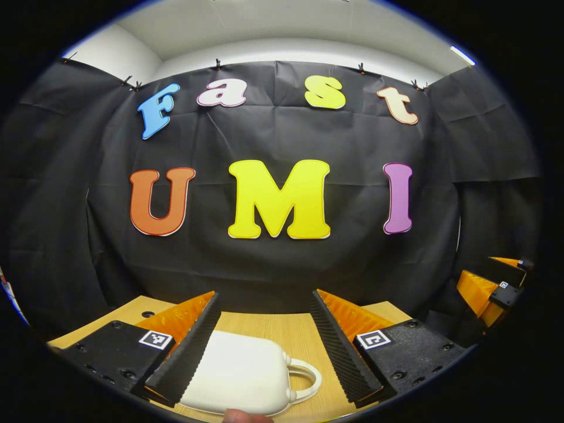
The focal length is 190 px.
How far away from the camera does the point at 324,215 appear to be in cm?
60.8

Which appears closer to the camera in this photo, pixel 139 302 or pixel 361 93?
pixel 139 302

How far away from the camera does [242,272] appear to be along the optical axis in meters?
0.578

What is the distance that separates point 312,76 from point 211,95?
1.553ft

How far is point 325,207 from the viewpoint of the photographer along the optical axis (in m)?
0.610

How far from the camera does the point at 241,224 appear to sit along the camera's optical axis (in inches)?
23.03

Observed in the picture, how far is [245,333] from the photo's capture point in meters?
0.447

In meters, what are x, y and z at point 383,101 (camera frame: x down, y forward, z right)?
(-0.590, 0.636, 0.490)

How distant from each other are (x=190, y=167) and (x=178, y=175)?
55 mm

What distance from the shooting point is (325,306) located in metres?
0.110

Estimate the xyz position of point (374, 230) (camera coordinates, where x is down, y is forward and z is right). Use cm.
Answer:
(7.5, 61.8, 33.8)

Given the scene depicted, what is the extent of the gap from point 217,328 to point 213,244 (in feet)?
1.060

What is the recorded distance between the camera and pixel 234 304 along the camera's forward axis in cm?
57.7

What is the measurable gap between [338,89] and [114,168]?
1070 millimetres

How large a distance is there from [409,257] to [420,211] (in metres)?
0.224

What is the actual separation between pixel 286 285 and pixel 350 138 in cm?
65.3

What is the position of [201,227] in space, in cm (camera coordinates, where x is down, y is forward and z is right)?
(5.9, 57.7, -26.6)

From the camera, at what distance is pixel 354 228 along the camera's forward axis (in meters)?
0.612

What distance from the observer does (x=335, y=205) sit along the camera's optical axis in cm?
61.3
